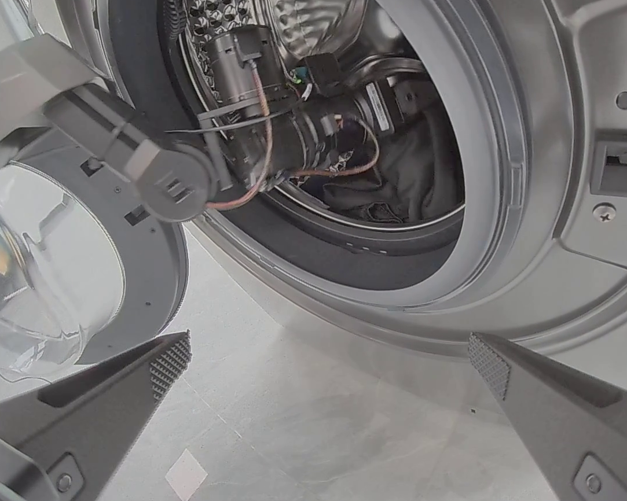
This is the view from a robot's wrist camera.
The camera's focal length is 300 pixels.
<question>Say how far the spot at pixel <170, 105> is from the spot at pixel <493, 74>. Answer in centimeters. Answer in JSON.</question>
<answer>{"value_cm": 29.3}</answer>
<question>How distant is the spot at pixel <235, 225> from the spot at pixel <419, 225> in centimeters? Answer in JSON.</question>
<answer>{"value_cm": 19.1}</answer>
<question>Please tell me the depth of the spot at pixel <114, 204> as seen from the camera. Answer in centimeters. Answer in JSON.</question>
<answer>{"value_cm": 30.6}</answer>
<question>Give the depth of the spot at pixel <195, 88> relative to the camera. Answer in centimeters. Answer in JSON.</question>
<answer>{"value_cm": 27.9}</answer>
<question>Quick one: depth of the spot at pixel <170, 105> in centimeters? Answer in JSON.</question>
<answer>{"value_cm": 26.1}</answer>
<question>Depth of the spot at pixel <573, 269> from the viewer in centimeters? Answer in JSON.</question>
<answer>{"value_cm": 10.5}</answer>
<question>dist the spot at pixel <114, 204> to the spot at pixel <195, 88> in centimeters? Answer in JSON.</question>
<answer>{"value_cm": 16.1}</answer>
